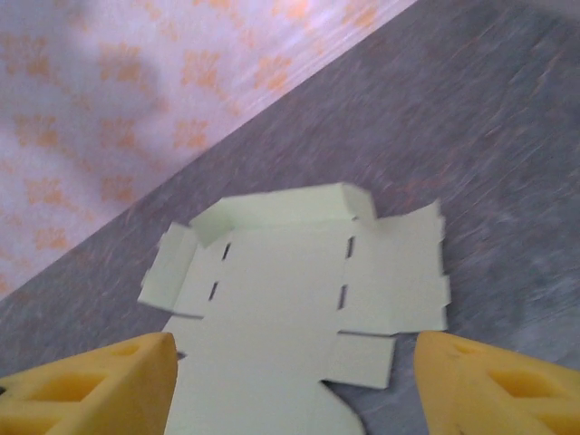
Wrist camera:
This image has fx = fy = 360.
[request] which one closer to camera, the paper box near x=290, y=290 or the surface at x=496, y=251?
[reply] The surface at x=496, y=251.
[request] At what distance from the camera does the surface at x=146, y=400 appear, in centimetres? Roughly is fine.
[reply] 8 centimetres.
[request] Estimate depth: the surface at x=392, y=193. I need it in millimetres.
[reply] 319 millimetres.
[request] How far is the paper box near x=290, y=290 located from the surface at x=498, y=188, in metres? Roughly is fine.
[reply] 0.19 metres.
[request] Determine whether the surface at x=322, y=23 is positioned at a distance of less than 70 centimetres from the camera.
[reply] Yep.
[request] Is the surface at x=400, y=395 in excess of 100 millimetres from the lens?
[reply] Yep.
